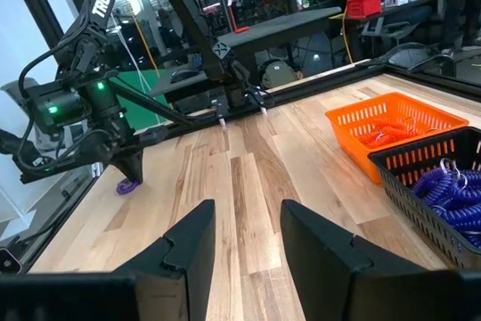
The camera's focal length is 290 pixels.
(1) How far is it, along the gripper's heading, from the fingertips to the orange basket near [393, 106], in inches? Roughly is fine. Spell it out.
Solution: Thirteen inches
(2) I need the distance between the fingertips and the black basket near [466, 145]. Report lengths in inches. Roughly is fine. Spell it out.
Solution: Twelve inches
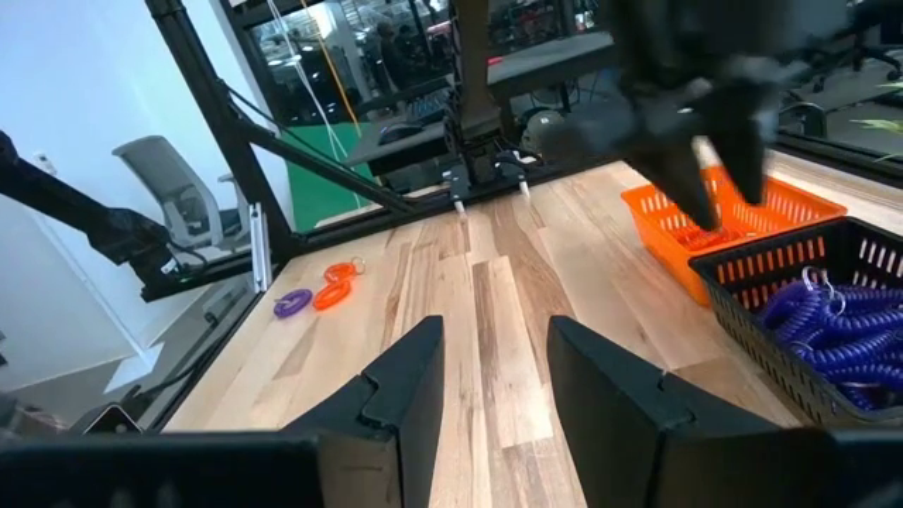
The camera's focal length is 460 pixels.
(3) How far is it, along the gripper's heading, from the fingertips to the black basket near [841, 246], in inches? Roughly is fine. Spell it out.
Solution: Eight inches
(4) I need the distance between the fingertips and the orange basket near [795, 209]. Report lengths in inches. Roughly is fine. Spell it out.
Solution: Fourteen inches
